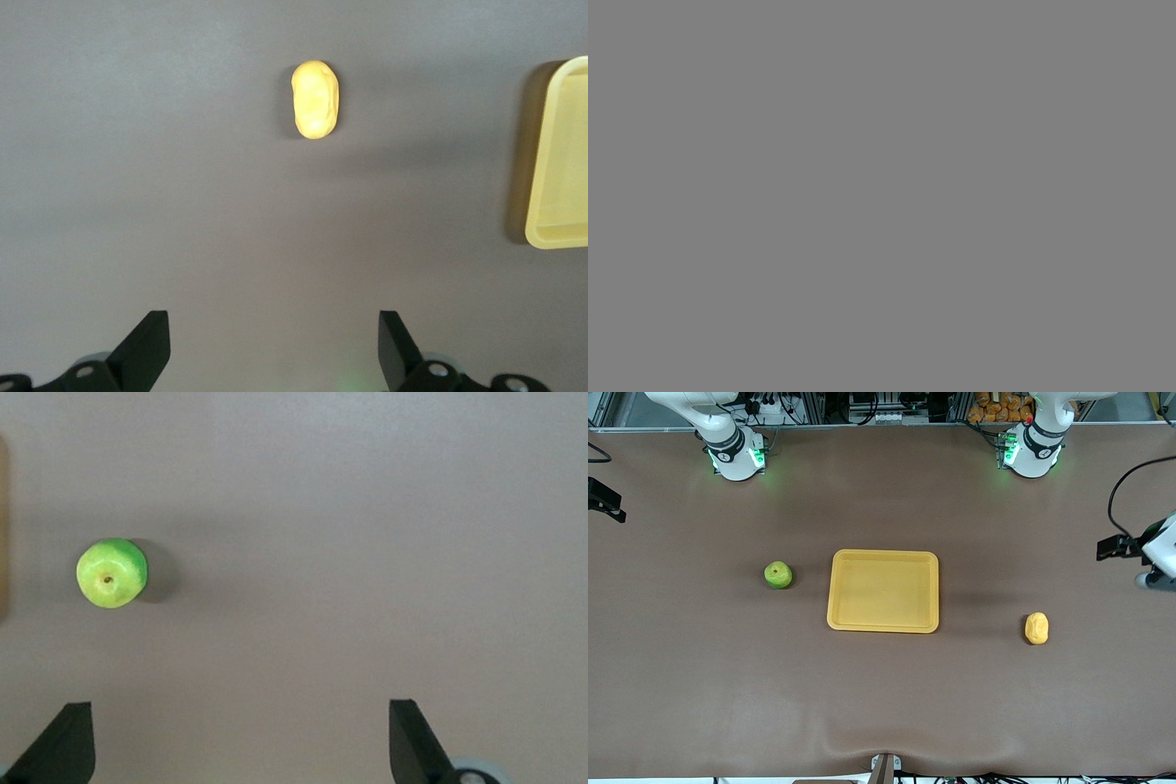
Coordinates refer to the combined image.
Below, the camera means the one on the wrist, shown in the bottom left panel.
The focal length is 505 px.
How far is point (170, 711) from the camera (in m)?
0.676
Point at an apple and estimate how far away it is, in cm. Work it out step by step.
Location: (112, 573)
Edge pixels: (80, 589), (144, 557)
Apparent size = sqrt((144 - 80)^2 + (589 - 557)^2) = 72 px
Actual size: about 8.1 cm
Depth = focal length * actual size / apparent size = 505 * 8.1 / 72 = 56.8 cm
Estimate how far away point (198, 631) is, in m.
0.657
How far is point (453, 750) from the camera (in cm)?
68.3
